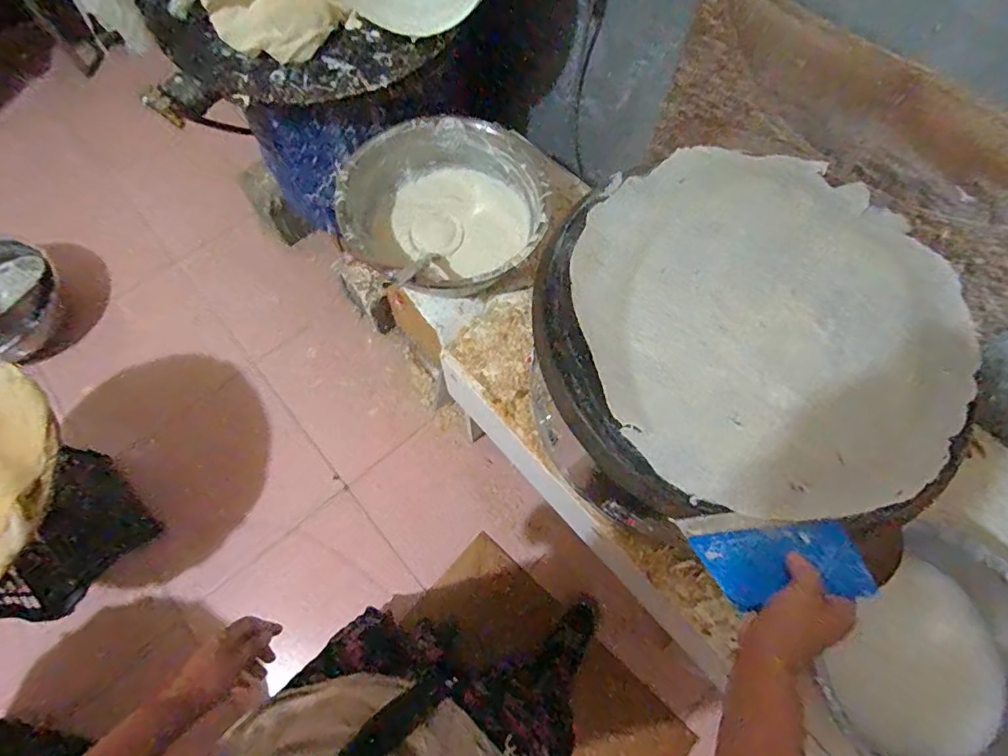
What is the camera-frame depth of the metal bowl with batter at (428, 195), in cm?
95.2
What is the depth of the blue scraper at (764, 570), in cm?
49.2
